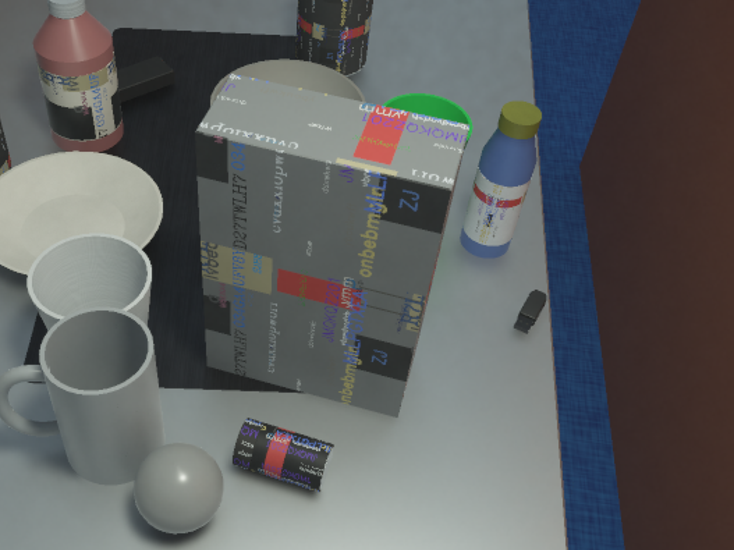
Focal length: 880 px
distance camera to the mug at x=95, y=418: 51.2 centimetres
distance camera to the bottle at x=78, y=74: 73.4 centimetres
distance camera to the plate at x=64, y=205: 73.9 centimetres
